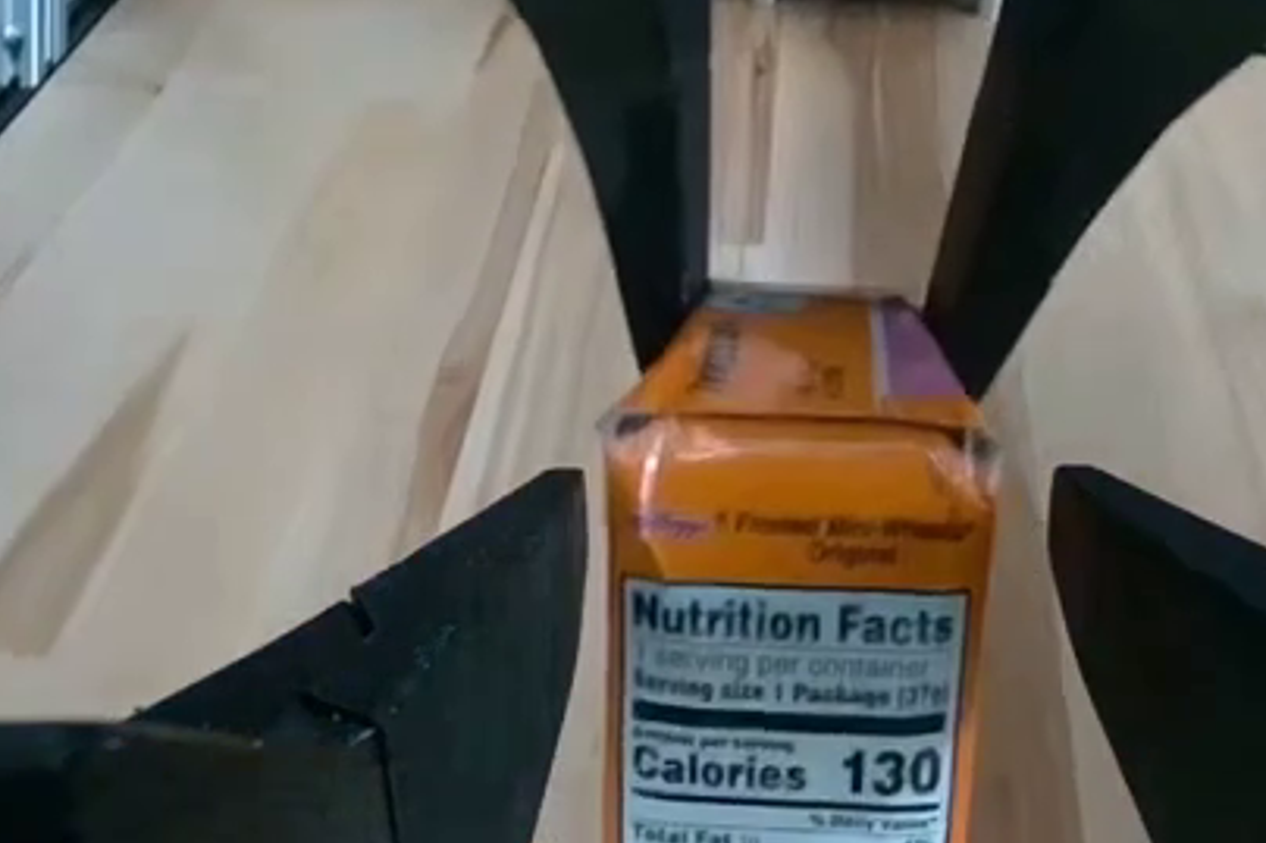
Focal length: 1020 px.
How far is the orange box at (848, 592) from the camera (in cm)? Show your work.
Real span ≈ 3.9 cm
Edges: (612, 592), (985, 592)
Span in pixels = 985 - 612 = 373 px
Distance from the camera = focal length · real span / span in pixels = 1020 · 3.9 / 373 = 10.7 cm
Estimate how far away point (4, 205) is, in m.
0.386
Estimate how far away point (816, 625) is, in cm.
10.5
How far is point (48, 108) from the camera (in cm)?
42.5
